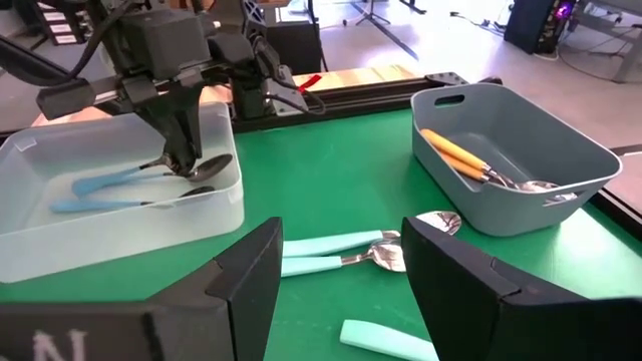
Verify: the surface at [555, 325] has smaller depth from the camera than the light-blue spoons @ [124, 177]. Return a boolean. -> true
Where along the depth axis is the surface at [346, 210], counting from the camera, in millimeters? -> Roughly 372 mm from the viewpoint.
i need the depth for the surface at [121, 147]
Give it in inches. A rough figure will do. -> The surface at [121, 147] sits about 17 in away.
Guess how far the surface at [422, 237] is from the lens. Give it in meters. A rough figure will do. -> The surface at [422, 237] sits about 0.09 m away.
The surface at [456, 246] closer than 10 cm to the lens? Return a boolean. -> true
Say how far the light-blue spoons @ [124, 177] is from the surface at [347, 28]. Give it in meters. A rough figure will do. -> It comes to 3.54 m.
